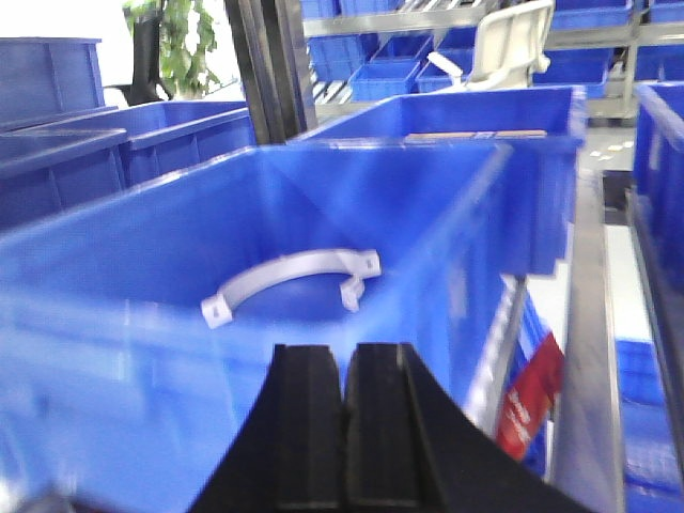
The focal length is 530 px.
Input: Give the depth of pixel (511, 246) relative to the camera. (Unit: inches) Number only.
Output: 24.2
Input: between pixel (40, 461) and pixel (242, 21) which is further from camera
Output: pixel (242, 21)
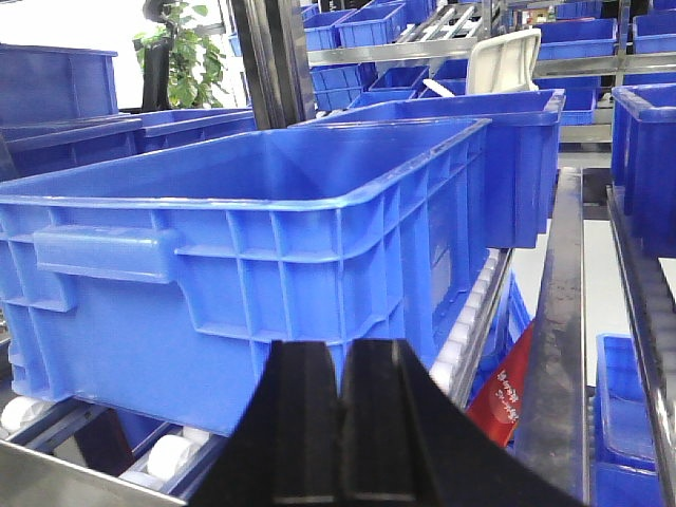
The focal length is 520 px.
Input: Give the depth of pixel (577, 319) relative to the camera. (Unit: inches) Number only.
Output: 17.4
Input: between pixel (650, 285) and pixel (482, 61) which is further from camera
Output: pixel (482, 61)
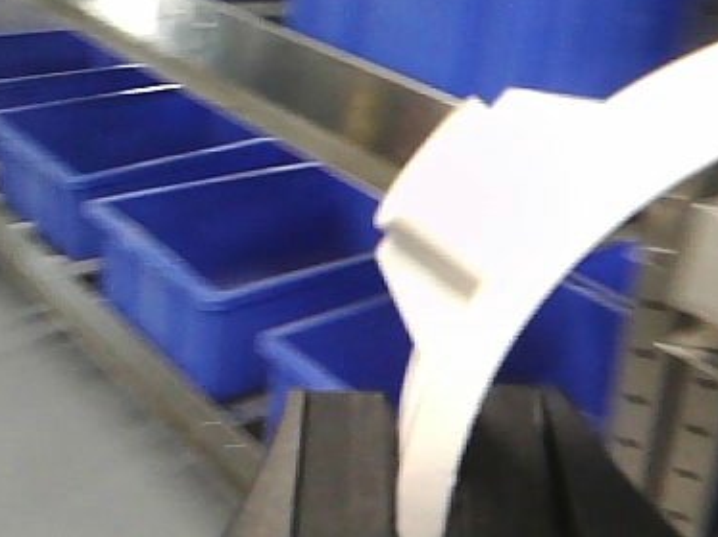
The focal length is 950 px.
Input: Give the depth of pixel (705, 2) relative to the camera. (Unit: inches) Number only.
Output: 25.0
Input: between pixel (709, 152) and pixel (392, 236) which is further from camera
Output: pixel (392, 236)
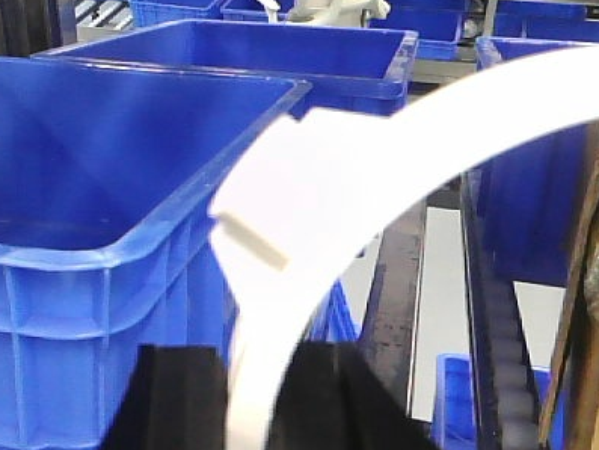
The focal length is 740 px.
Input: Give the depth of pixel (370, 100) relative to the camera. (Unit: inches) Number only.
Output: 25.2
Input: between pixel (236, 89) and pixel (530, 88) which is further from camera
Output: pixel (236, 89)
